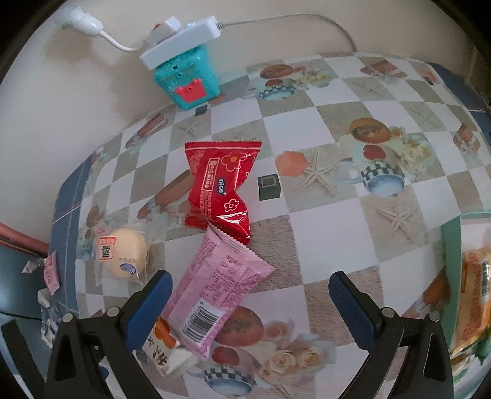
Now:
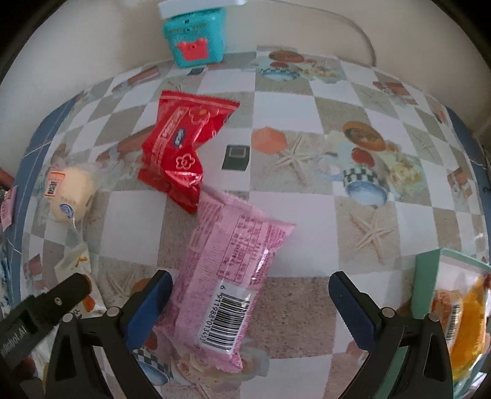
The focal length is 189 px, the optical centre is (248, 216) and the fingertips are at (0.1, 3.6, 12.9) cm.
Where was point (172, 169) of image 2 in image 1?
[222, 214]
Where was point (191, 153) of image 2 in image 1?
[235, 196]
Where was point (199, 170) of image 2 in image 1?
[244, 208]
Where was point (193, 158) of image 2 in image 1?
[237, 200]
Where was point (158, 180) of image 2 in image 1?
[209, 224]
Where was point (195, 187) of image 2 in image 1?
[244, 223]
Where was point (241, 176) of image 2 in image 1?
[278, 203]
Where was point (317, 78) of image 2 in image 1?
[312, 85]
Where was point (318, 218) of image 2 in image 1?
[351, 220]
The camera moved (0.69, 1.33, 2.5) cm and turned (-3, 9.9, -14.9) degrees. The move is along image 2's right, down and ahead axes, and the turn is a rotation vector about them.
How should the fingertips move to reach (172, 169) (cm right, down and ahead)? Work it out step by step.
Match in image 1: (222, 214)
Lens distortion: too large to triangulate
Estimated depth: about 11.2 cm
Right of the camera: about -5.0 cm
Down from the camera: about -3.0 cm
From the fingertips = (right, down, depth) - fingertips = (-5.0, -3.0, 11.2) - (0.1, 3.6, 12.9) = (-5.1, -6.6, -1.7) cm
Between the fingers? no
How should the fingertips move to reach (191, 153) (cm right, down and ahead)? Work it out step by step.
Match in image 1: (235, 196)
Lens distortion: too large to triangulate
Estimated depth: about 11.1 cm
Right of the camera: about -3.6 cm
Down from the camera: about -4.0 cm
From the fingertips = (right, down, depth) - fingertips = (-3.6, -4.0, 11.1) - (0.1, 3.6, 12.9) = (-3.7, -7.6, -1.8) cm
Between the fingers? no
